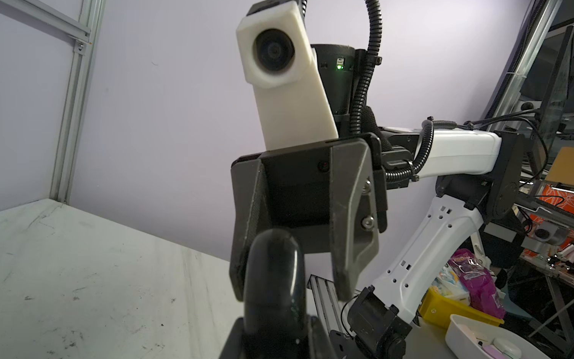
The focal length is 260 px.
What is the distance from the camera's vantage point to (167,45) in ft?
2.089

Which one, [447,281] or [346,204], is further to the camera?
[447,281]

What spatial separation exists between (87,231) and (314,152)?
61.9 cm

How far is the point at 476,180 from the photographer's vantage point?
0.394m

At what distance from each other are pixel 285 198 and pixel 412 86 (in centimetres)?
64.3

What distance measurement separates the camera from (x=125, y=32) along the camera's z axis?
0.628m

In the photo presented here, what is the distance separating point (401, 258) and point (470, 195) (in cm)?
13.6

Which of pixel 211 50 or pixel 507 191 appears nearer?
pixel 507 191

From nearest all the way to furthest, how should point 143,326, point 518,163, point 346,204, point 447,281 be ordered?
point 346,204 → point 518,163 → point 143,326 → point 447,281

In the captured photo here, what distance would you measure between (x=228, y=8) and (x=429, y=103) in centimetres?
55.5

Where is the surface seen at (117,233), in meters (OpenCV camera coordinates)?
(-0.401, 0.120, 0.590)

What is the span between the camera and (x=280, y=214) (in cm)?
18.1

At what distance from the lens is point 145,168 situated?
684 mm

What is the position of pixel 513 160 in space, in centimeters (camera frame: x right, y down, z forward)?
(30.4, -2.4, 35.8)

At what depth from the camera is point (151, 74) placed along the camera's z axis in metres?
0.647

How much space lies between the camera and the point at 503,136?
36.0 centimetres

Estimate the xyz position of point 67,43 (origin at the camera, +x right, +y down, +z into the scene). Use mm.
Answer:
(-505, -292, 581)

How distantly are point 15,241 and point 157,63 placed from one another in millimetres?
457

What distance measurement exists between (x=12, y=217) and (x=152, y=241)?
0.876ft

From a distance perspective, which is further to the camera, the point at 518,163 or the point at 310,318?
the point at 518,163

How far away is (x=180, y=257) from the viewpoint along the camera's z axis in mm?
596

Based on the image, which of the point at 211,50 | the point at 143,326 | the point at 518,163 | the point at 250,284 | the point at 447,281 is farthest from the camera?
the point at 447,281

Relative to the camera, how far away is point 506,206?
0.380 metres
